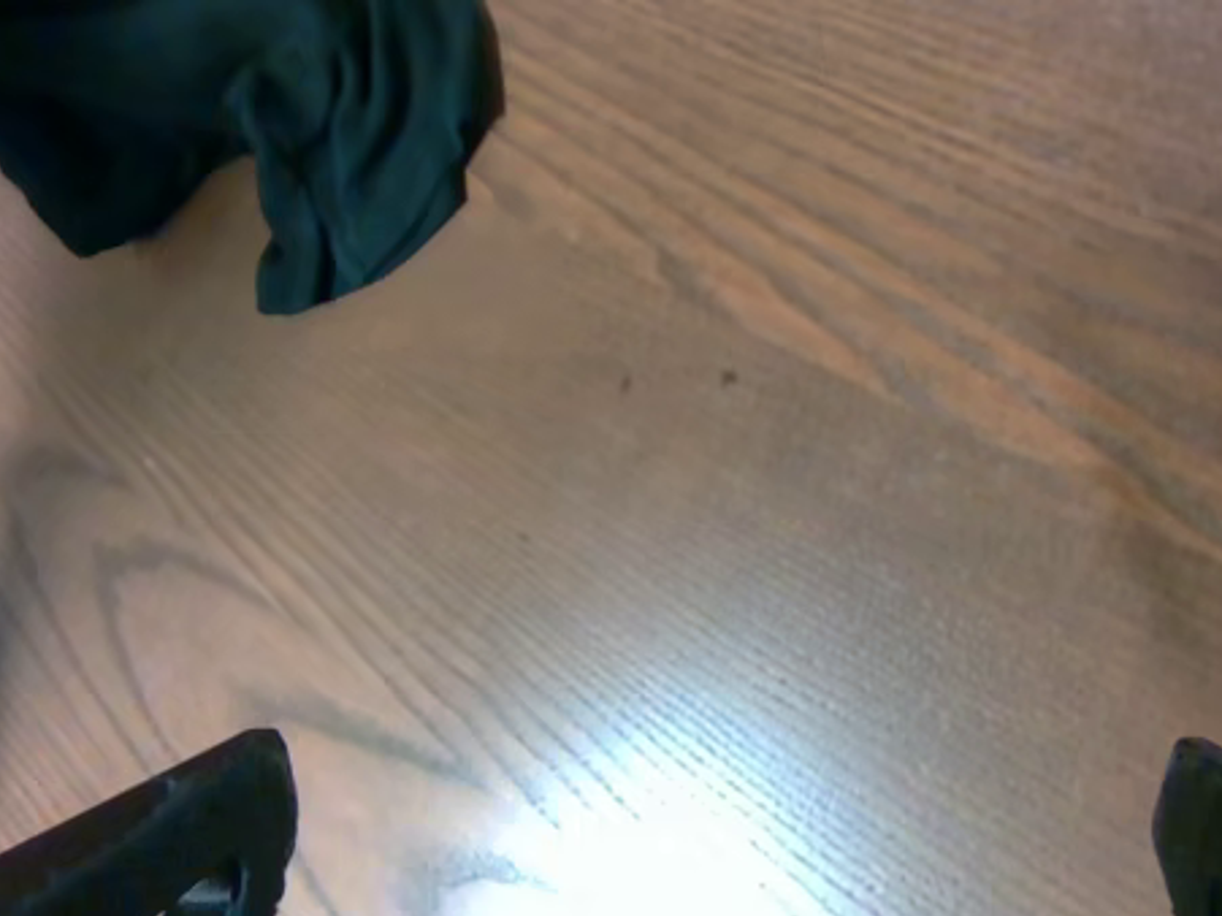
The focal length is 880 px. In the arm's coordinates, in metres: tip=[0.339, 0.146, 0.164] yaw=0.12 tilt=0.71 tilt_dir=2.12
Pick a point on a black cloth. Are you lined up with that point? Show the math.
Black cloth: at (115, 93)
Going straight down, the gripper lands at: (926, 722)
Gap right in the picture: about -0.320 m
Gap up in the picture: about 0.249 m
Picture right, in the arm's axes = (cos(yaw), sin(yaw)) = (cos(0.12), sin(0.12)) = (0.993, 0.120)
Picture up, in the arm's axes = (-sin(yaw), cos(yaw)) = (-0.120, 0.993)
Move = gap right * picture right + gap up * picture up = -0.320 * (0.993, 0.120) + 0.249 * (-0.120, 0.993) = (-0.348, 0.209) m
Goal = tip + move = (0.339, 0.146) + (-0.348, 0.209) = (-0.009, 0.355) m
Distance to move = sqrt((-0.348)^2 + 0.209^2) = 0.406 m
Lined up (within 0.02 m)? 0.406 >= 0.02, so no
